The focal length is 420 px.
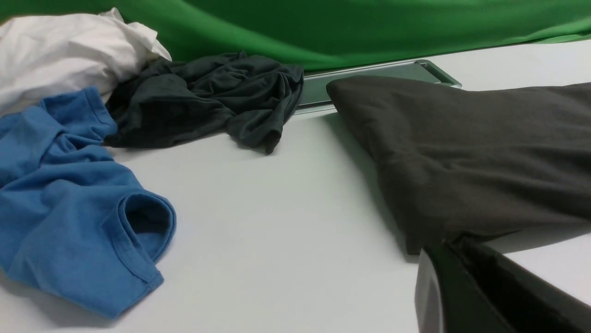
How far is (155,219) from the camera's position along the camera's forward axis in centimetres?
35.7

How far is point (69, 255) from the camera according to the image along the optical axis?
297 mm

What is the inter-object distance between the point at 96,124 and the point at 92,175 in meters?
0.10

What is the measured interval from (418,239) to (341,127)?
216 mm

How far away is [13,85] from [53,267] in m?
0.23

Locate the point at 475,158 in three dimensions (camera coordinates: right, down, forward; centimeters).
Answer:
(15.4, -1.1, 36.1)

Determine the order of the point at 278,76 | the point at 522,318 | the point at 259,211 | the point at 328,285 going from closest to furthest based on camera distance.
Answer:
the point at 522,318
the point at 328,285
the point at 259,211
the point at 278,76

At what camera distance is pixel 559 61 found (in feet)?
1.99

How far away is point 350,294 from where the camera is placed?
0.959 feet

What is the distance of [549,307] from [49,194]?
35.0 centimetres

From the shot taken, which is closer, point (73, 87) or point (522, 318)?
point (522, 318)

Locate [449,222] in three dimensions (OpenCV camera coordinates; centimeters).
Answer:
(11.0, 3.6, 30.1)

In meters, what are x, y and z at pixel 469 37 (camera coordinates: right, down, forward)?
(0.272, -0.212, 0.662)

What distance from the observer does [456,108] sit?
445mm

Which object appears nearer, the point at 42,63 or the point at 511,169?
the point at 511,169

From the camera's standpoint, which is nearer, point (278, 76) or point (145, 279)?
point (145, 279)

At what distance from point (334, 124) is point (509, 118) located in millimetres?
188

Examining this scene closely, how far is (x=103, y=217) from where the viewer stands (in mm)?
326

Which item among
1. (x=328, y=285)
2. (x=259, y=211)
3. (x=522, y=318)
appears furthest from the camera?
(x=259, y=211)

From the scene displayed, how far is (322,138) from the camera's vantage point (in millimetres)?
481

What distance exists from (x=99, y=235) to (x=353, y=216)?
20.5 cm

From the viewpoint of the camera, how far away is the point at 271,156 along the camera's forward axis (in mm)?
457

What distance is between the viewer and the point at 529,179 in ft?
1.08
